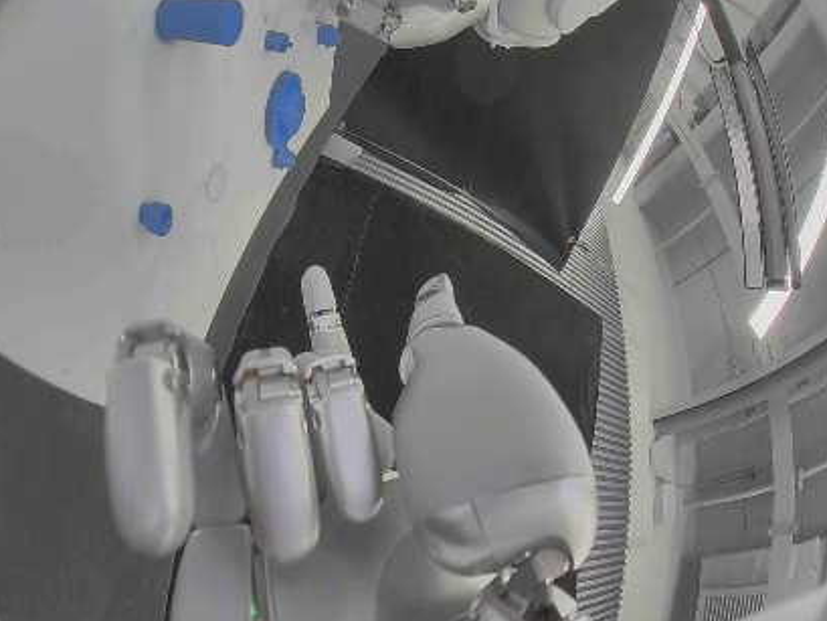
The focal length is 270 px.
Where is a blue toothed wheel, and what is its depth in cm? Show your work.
Location: (286, 102)
Edges: (285, 71), (285, 168)
Size in pixels = 168 - 71 = 97 px
Actual size ≈ 8.1 cm
Depth = focal length * actual size / size in pixels = 270 * 8.1 / 97 = 22.5 cm
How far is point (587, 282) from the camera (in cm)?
121.5
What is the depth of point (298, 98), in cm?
22.1
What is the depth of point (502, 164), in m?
1.014
